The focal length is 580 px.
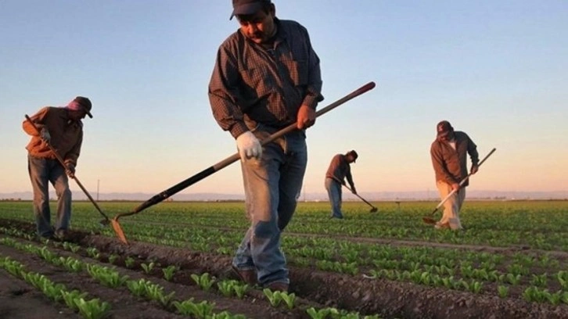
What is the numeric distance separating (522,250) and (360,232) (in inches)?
143

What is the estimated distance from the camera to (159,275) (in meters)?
5.43

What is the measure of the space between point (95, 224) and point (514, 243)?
8385mm

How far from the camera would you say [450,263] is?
618 cm

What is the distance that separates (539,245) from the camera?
9.02 metres

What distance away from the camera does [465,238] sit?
1007 cm

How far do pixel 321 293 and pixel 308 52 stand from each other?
2.12 metres

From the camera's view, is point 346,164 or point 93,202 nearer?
point 93,202

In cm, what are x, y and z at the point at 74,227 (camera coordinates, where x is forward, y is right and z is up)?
(1165, -422, -137)

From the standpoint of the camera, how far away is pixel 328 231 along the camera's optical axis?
1157 centimetres

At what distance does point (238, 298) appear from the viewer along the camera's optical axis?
164 inches

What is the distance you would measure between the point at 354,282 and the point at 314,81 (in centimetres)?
179

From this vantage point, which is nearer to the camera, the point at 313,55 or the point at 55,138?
the point at 313,55

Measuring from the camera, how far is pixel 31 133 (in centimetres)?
910

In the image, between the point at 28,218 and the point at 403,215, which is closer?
the point at 28,218

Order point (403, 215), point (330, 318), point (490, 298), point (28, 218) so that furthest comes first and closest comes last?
point (403, 215) > point (28, 218) > point (490, 298) > point (330, 318)

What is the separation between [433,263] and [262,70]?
3.22m

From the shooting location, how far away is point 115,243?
8.58 metres

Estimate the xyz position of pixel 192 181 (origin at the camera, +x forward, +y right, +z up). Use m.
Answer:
(5.12, -0.81, -0.20)

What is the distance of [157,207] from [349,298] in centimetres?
2708

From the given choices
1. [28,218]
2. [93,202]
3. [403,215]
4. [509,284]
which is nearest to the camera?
[509,284]

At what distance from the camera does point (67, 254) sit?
6871 millimetres

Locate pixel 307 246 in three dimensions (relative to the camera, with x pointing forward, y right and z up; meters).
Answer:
(8.02, 0.32, -1.21)
